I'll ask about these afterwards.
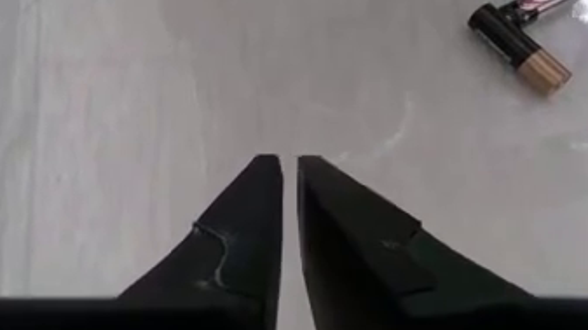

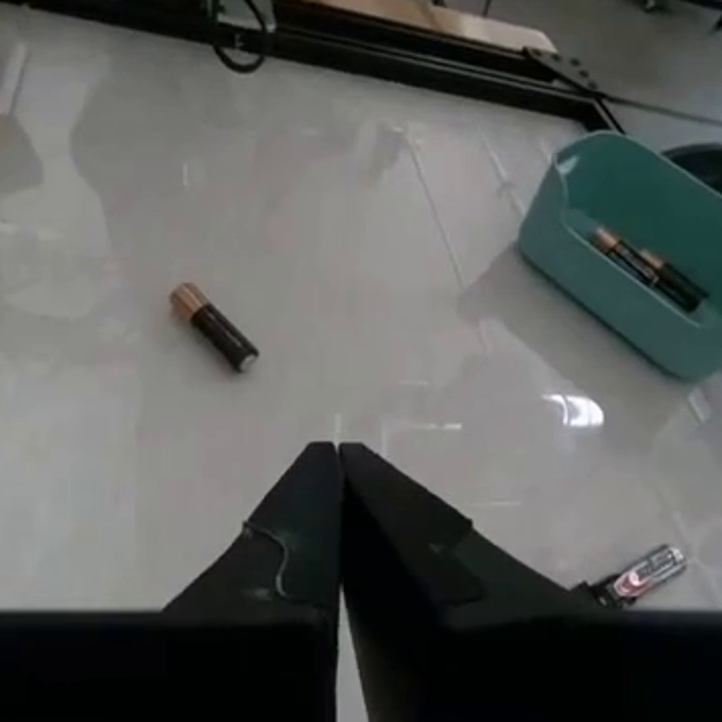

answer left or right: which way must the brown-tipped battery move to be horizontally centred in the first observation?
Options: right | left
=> left
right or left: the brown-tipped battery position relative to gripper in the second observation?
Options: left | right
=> left
